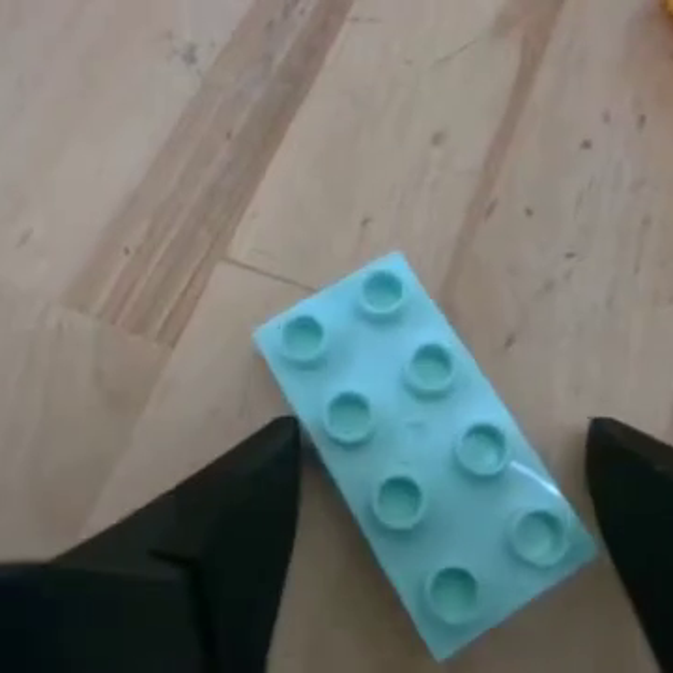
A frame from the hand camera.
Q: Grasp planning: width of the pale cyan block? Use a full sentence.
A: The pale cyan block measures 3.0 centimeters across.
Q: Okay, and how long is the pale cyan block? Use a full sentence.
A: A ruler laid along the pale cyan block would read about 6.0 centimeters.
